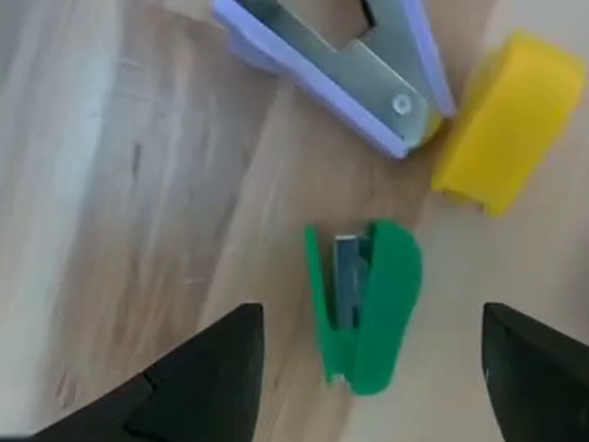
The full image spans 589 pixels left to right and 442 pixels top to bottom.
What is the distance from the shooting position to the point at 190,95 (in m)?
0.133

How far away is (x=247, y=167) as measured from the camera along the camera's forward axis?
13.4 cm

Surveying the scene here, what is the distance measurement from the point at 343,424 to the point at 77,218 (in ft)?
0.268

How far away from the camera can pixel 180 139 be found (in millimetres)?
134

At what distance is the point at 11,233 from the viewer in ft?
0.439

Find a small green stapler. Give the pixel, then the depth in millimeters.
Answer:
(362, 302), 121 millimeters

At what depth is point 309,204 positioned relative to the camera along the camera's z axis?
0.443 ft

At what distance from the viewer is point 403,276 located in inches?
4.73

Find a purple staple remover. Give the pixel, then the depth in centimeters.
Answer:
(370,86), 12.0 centimeters

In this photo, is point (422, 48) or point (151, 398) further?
point (422, 48)

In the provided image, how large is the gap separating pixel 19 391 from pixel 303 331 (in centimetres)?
6.9

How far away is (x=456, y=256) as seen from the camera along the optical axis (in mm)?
136

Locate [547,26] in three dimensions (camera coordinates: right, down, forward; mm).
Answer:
(63, -48, 135)

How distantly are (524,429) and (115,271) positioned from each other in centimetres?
9.6

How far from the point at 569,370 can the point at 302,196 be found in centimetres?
7.6

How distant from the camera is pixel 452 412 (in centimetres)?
13.8

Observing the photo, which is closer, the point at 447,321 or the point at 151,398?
the point at 151,398

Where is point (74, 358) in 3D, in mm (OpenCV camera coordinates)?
(-52, 33, 135)
